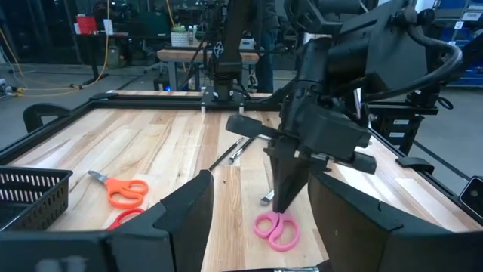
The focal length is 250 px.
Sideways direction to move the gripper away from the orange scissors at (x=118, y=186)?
right
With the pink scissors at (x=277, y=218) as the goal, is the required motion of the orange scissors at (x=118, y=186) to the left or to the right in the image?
right
